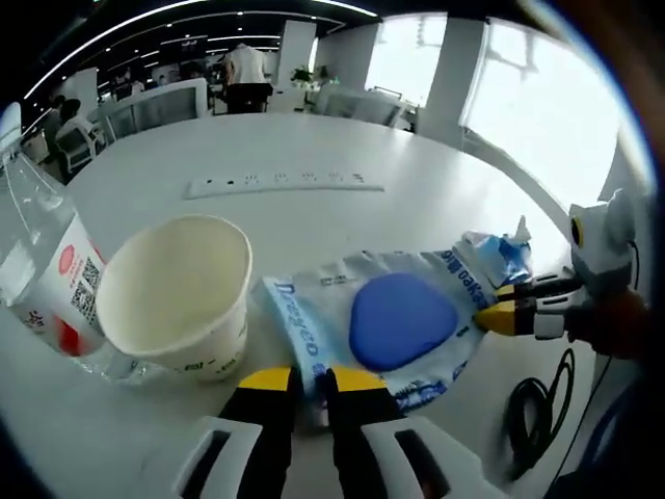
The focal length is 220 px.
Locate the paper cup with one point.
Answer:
[177, 291]

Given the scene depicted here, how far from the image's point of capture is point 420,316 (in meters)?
0.163

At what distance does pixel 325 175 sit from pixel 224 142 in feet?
0.860

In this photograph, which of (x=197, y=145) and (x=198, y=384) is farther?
(x=197, y=145)

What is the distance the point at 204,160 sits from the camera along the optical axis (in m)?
0.329

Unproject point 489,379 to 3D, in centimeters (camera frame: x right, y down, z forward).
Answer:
(15.8, 10.7, 13.9)

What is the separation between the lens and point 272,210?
0.247 metres

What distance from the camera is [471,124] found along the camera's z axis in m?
1.713

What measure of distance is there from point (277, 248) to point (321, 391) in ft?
0.459

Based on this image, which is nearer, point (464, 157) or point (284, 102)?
point (464, 157)

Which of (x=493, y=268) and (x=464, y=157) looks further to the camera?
(x=464, y=157)

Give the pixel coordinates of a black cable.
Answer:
(535, 400)

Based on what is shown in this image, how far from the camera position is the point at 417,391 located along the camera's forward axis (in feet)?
0.410

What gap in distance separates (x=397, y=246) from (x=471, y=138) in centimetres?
263.1

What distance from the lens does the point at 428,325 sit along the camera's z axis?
0.159 m

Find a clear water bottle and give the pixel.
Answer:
(47,281)

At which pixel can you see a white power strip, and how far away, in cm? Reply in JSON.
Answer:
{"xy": [281, 185], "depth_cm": 28.4}

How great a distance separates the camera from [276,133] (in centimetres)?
44.9

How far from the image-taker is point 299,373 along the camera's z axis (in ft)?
0.352

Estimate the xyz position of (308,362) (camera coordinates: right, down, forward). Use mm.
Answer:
(-7, 53, 112)

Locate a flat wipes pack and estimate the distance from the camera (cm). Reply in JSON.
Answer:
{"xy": [400, 322], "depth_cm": 15.7}

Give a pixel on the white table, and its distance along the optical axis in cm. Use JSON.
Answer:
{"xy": [343, 224], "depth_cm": 24.5}

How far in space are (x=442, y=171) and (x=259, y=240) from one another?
47.0cm
